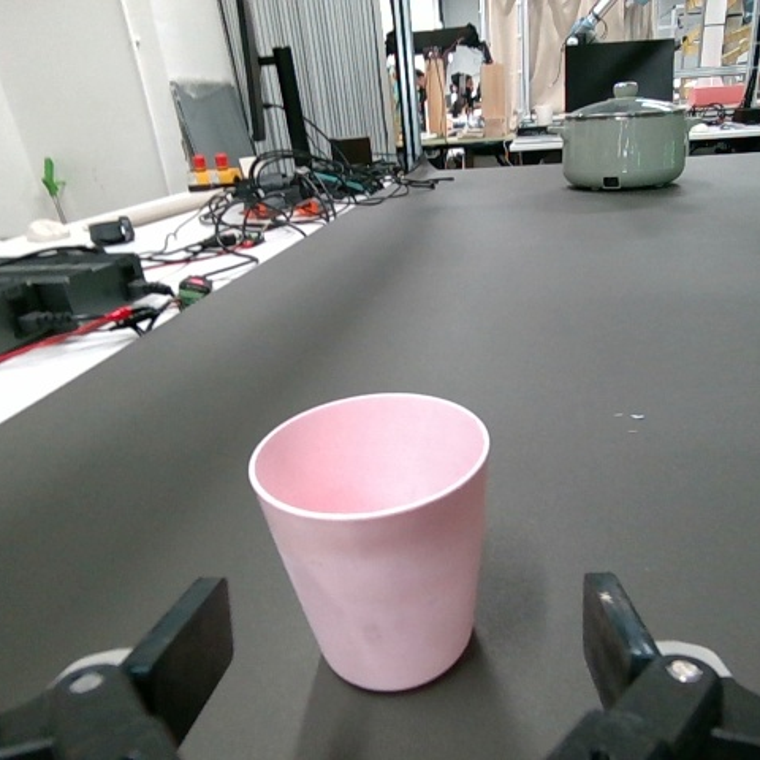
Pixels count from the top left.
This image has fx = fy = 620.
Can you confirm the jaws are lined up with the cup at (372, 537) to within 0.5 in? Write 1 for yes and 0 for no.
0
